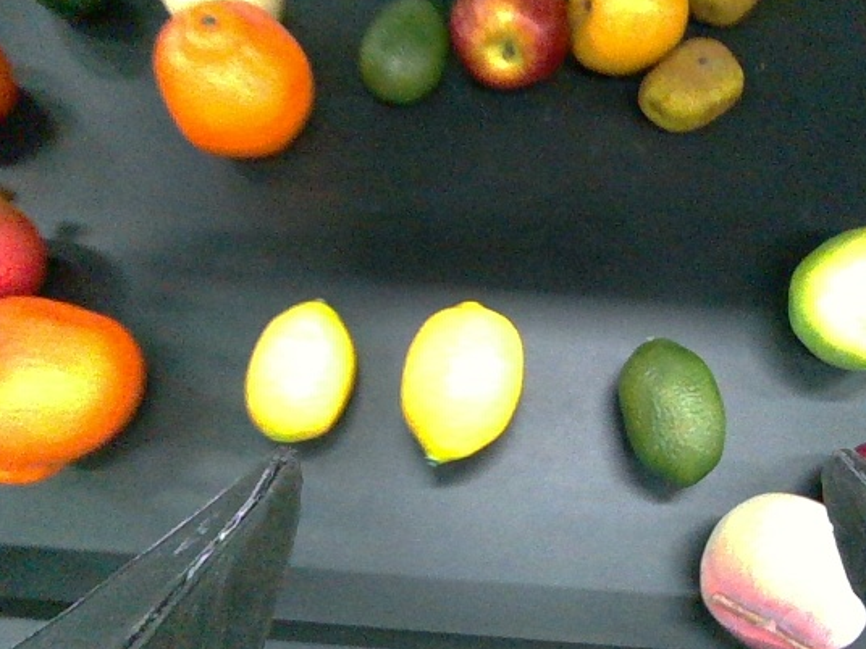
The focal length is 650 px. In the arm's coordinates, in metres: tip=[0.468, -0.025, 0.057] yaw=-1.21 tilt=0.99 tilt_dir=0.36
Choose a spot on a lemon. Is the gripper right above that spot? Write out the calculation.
Lemon: at (462, 362)
Where the gripper would land: (512, 593)
Error right in the picture ≈ -0.027 m
Error up in the picture ≈ 0.102 m
Picture right, in the arm's axes = (cos(yaw), sin(yaw)) = (cos(-1.21), sin(-1.21)) = (0.353, -0.936)
Picture up, in the arm's axes = (-sin(yaw), cos(yaw)) = (0.936, 0.353)
Move = error right × picture right + error up × picture up = -0.027 × (0.353, -0.936) + 0.102 × (0.936, 0.353) = (0.086, 0.061) m
New position = tip + move = (0.468, -0.025) + (0.086, 0.061) = (0.554, 0.036) m
Length of the move = √(0.086² + 0.061²) = 0.105 m
Lined up (within 0.02 m)? 0.105 ≥ 0.02, so no
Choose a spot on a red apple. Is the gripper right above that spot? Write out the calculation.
Red apple: at (509, 18)
Where the gripper would land: (512, 593)
Error right in the picture ≈ -0.007 m
Error up in the picture ≈ 0.330 m
Picture right, in the arm's axes = (cos(yaw), sin(yaw)) = (cos(-1.21), sin(-1.21)) = (0.353, -0.936)
Picture up, in the arm's axes = (-sin(yaw), cos(yaw)) = (0.936, 0.353)
Move = error right × picture right + error up × picture up = -0.007 × (0.353, -0.936) + 0.330 × (0.936, 0.353) = (0.306, 0.123) m
New position = tip + move = (0.468, -0.025) + (0.306, 0.123) = (0.774, 0.098) m
Length of the move = √(0.306² + 0.123²) = 0.330 m
Lined up (within 0.02 m)? 0.330 ≥ 0.02, so no
